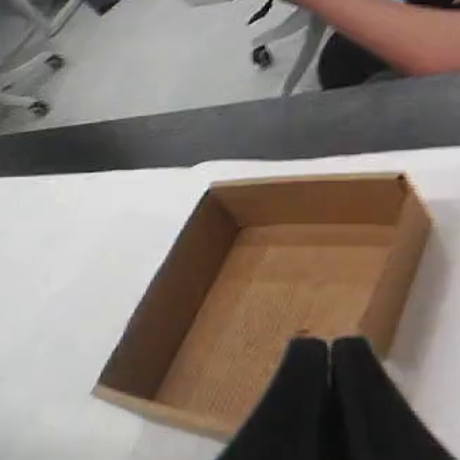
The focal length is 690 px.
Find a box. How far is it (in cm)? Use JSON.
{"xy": [275, 261], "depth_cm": 43.6}
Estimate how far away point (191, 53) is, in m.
2.497
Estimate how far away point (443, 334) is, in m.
0.341
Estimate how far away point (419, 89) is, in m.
0.479
